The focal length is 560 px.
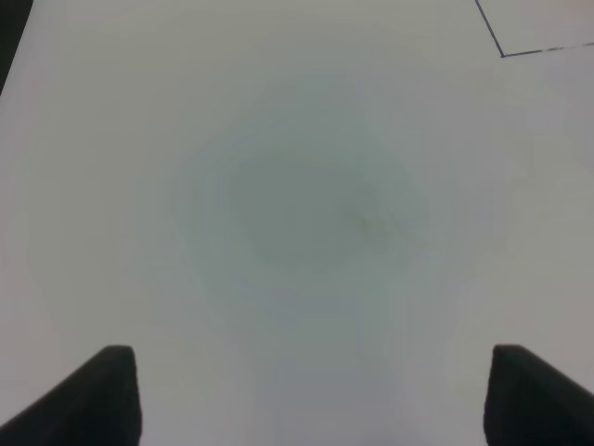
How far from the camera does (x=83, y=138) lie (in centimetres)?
44.5

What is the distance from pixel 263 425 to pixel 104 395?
0.24m

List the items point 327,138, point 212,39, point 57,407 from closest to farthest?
point 57,407, point 327,138, point 212,39

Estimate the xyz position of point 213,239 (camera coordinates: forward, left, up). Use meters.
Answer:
(0.392, 0.062, -0.009)

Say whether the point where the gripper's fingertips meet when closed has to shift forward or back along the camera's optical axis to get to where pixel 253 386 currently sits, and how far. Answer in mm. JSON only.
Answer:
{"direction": "forward", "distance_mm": 215}

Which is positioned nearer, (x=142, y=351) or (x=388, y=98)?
(x=142, y=351)

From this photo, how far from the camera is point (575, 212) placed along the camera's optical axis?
15.25 inches

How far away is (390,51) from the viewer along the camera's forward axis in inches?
18.87

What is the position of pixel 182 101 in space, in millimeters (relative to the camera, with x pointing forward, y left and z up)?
(462, 98, 102)

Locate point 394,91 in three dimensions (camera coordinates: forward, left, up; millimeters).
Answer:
(455, -75, 109)

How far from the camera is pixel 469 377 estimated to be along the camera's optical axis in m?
0.33

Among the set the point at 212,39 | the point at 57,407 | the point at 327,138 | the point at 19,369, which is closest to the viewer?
the point at 57,407

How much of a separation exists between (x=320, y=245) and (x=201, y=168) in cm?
11.2

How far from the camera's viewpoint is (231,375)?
0.34m

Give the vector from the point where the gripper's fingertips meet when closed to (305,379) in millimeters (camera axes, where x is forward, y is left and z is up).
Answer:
(215, 1, -62)

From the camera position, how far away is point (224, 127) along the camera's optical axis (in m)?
0.45

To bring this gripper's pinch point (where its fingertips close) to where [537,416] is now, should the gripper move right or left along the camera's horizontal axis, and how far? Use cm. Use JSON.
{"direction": "right", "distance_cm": 3.8}

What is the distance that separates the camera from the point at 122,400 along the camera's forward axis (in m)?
0.11

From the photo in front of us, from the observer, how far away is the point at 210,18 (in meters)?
0.52

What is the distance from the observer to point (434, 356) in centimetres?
34.2

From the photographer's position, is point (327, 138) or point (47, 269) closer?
point (47, 269)

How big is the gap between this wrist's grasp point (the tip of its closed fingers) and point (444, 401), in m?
0.23

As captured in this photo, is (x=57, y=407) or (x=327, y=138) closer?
(x=57, y=407)

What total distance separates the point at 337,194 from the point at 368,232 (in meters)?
0.04

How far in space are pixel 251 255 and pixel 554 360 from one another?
19.9cm

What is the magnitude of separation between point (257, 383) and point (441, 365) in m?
0.11

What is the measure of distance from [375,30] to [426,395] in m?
0.32
